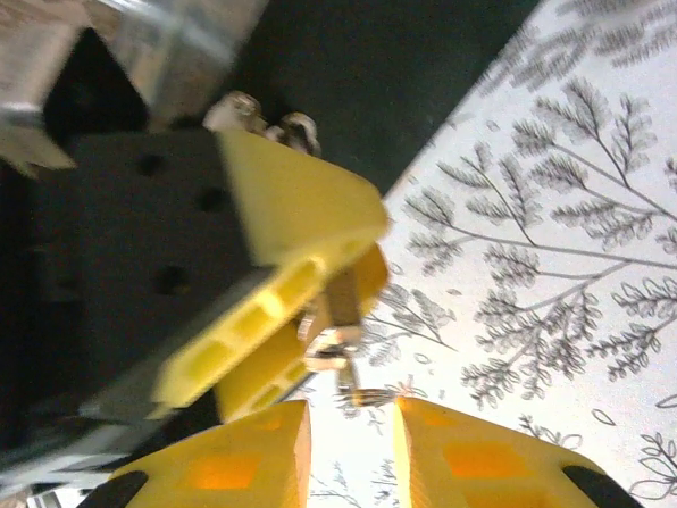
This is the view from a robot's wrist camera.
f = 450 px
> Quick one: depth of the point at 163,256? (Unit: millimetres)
80 millimetres
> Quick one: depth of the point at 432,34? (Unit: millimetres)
137 millimetres
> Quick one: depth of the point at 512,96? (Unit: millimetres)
152 millimetres
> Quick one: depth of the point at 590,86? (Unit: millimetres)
132 millimetres
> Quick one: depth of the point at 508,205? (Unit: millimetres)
146 millimetres
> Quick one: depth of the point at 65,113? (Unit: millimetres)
125 millimetres
